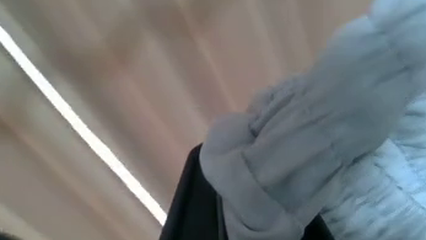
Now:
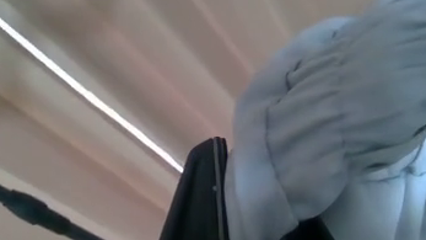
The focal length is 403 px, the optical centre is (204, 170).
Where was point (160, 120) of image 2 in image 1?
[154, 166]
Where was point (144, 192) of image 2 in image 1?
[124, 231]
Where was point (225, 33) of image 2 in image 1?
[233, 97]
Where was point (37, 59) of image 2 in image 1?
[47, 94]
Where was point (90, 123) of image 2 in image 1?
[85, 160]
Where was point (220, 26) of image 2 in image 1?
[229, 90]
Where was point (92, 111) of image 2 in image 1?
[90, 149]
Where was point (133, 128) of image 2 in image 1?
[126, 170]
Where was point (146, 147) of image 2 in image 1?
[136, 189]
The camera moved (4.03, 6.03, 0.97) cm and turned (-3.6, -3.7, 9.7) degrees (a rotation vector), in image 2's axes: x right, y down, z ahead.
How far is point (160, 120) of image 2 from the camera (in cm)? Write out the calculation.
Same point in image 1: (154, 166)
Lens distortion: small
Corrected for the turn = (154, 166) rotated by (3.6, 3.7, -9.7) degrees = (178, 147)
Shift in y = 147 − 120 = 27 px
Pixels from centre = 147 − 170 = -23 px
Depth = (focal length × move down − pixels from centre × move ahead) ÷ shift = (403 × 6.03 − (-23) × 0.97) ÷ 27 = (2430.09 − (-22.31)) ÷ 27 = 2452.4 ÷ 27 = 90.8 cm
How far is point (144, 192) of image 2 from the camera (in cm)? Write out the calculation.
Same point in image 1: (124, 231)
Lens distortion: small
Corrected for the turn = (124, 231) rotated by (3.6, 3.7, -9.7) degrees = (160, 215)
Shift in y = 215 − 192 = 23 px
Pixels from centre = 215 − 170 = 45 px
Depth = (focal length × move down − pixels from centre × move ahead) ÷ shift = (403 × 6.03 − 45 × 0.97) ÷ 23 = (2430.09 − 43.65) ÷ 23 = 2386.44 ÷ 23 = 103.8 cm
